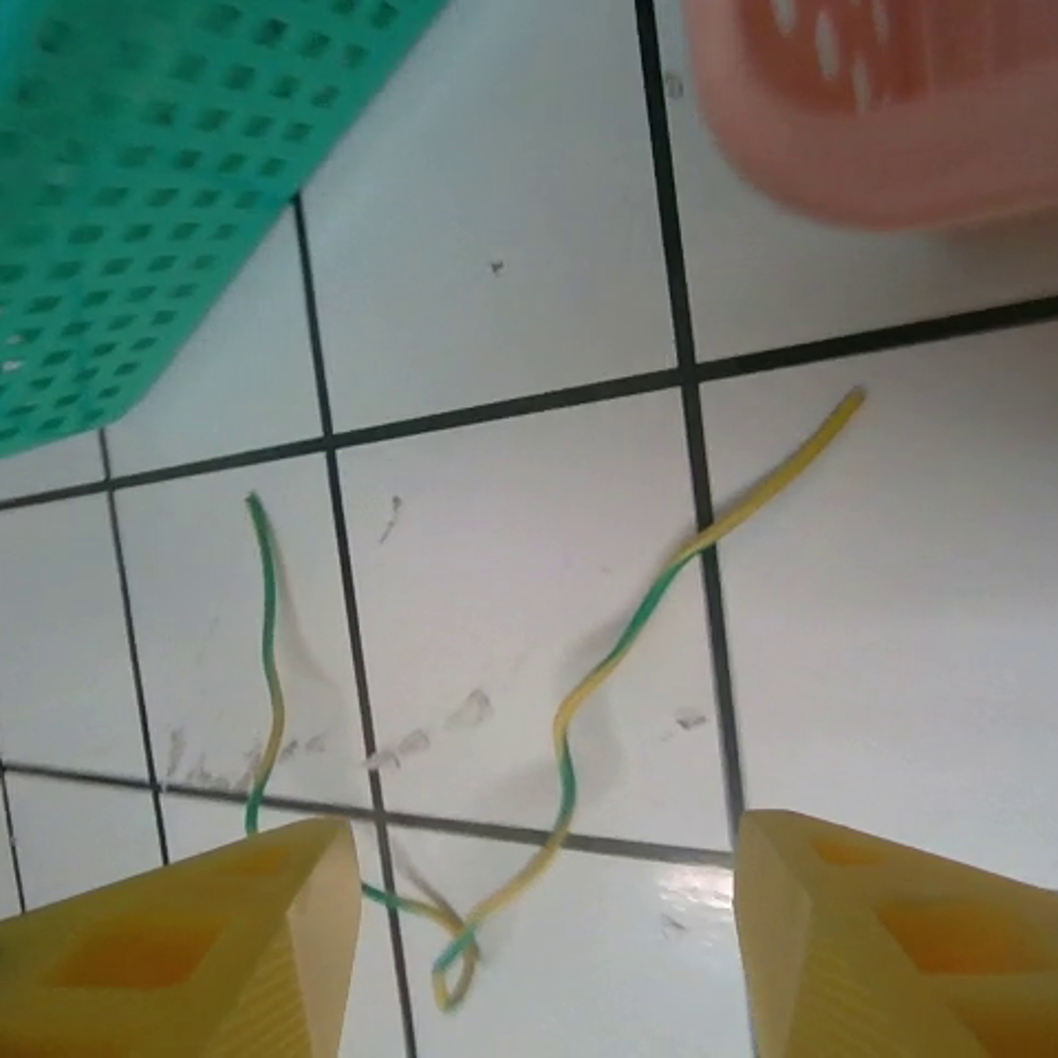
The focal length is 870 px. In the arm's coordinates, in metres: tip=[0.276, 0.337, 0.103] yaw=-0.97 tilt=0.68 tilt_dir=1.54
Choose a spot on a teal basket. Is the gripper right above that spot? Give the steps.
Teal basket: at (54, 175)
Spot straight below the gripper: (799, 679)
Offset right in the image ≈ -0.103 m
Offset up in the image ≈ 0.095 m
Image right, in the arm's axes = (cos(yaw), sin(yaw)) = (cos(-0.97), sin(-0.97)) = (0.565, -0.825)
Image up, in the arm's axes = (-sin(yaw), cos(yaw)) = (0.825, 0.565)
Move = offset right × image right + offset up × image up = -0.103 × (0.565, -0.825) + 0.095 × (0.825, 0.565) = (0.020, 0.139) m
New position = tip + move = (0.276, 0.337) + (0.020, 0.139) = (0.296, 0.476) m
Distance to move = √(0.020² + 0.139²) = 0.140 m
Lined up (within 0.02 m)? 0.140 ≥ 0.02, so no
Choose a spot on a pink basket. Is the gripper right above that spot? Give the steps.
Pink basket: at (867, 111)
Spot straight below the gripper: (799, 679)
Offset right in the image ≈ 0.031 m
Offset up in the image ≈ 0.072 m
Image right, in the arm's axes = (cos(yaw), sin(yaw)) = (cos(-0.97), sin(-0.97)) = (0.565, -0.825)
Image up, in the arm's axes = (-sin(yaw), cos(yaw)) = (0.825, 0.565)
Move = offset right × image right + offset up × image up = 0.031 × (0.565, -0.825) + 0.072 × (0.825, 0.565) = (0.077, 0.015) m
New position = tip + move = (0.276, 0.337) + (0.077, 0.015) = (0.353, 0.352) m
Distance to move = √(0.077² + 0.015²) = 0.078 m
Lined up (within 0.02 m)? 0.078 ≥ 0.02, so no
